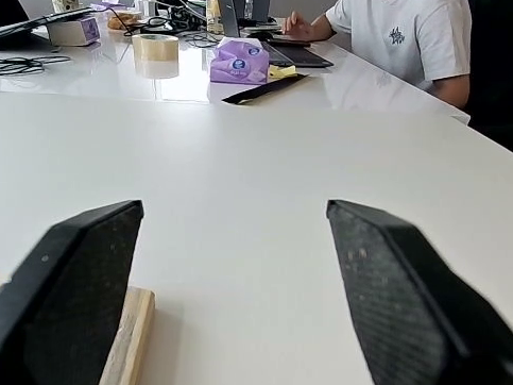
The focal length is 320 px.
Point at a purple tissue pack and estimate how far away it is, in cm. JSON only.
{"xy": [239, 62], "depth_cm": 61.2}
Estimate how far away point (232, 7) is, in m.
0.834
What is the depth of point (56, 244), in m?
0.067
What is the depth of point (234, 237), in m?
0.242
